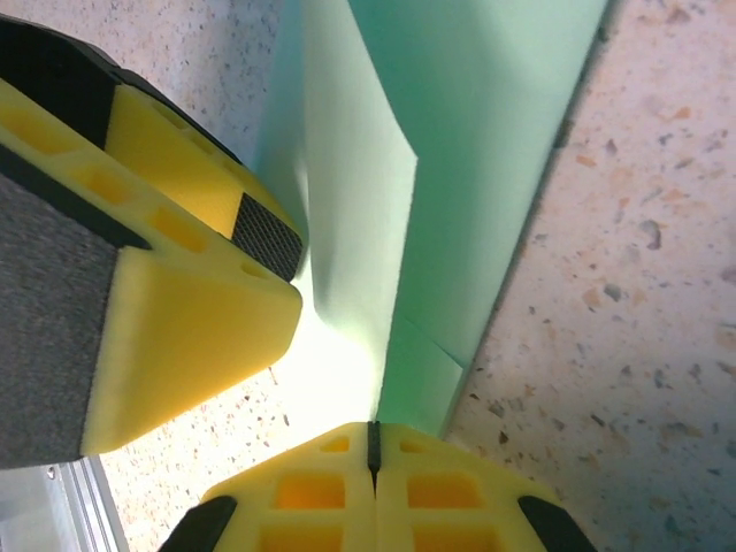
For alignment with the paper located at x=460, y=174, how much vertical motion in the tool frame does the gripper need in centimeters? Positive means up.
5
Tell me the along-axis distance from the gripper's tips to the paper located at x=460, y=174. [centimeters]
2
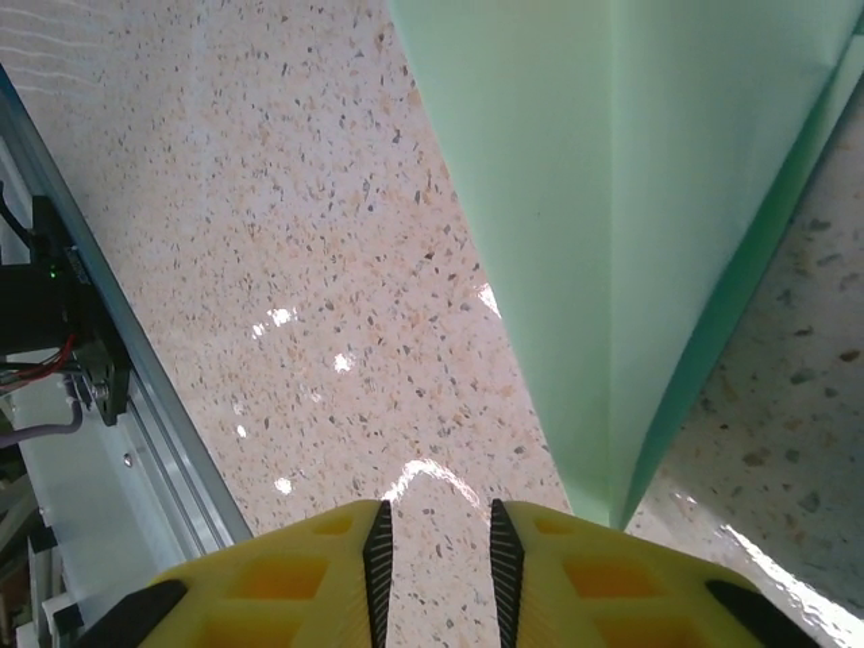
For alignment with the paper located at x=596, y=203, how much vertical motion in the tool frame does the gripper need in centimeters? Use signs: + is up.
5
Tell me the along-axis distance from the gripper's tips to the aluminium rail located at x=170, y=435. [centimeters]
18
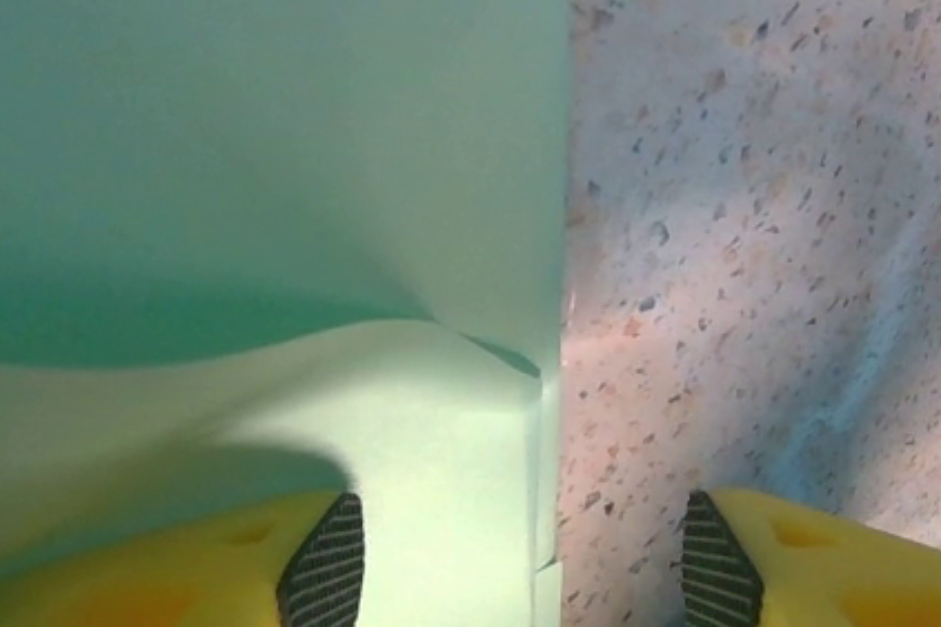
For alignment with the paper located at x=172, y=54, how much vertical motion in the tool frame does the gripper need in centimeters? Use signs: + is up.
5
